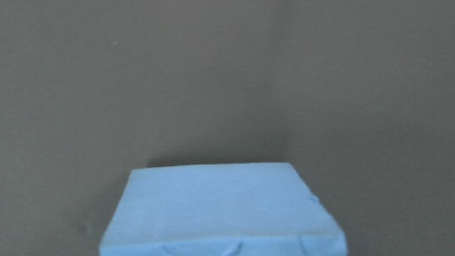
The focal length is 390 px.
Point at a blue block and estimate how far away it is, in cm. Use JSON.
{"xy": [246, 218], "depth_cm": 11.1}
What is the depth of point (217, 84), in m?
0.16
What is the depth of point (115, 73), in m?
0.16
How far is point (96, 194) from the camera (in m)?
0.17
